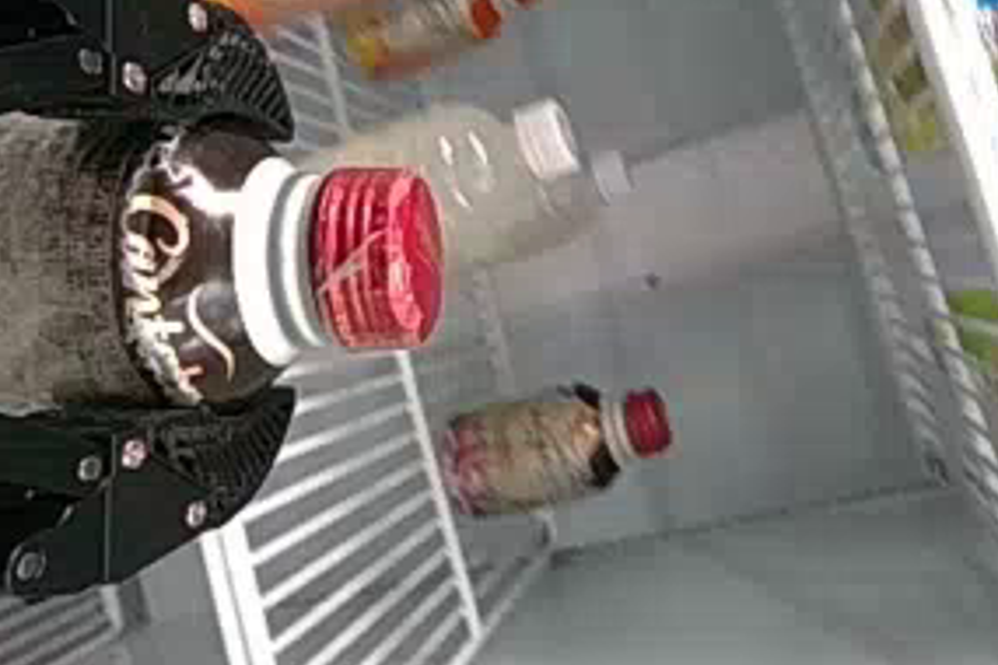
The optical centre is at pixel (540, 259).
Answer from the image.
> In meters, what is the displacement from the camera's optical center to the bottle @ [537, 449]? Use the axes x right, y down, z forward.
-0.002, 0.105, 0.420
